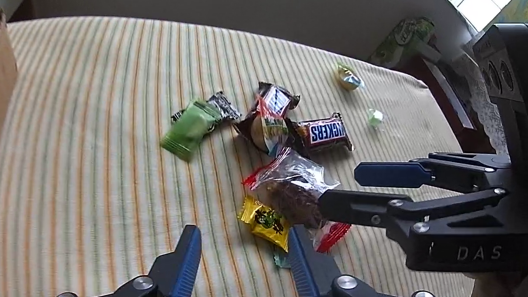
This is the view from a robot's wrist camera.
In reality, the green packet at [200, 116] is 21 mm wide.
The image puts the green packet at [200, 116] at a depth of 190 mm.
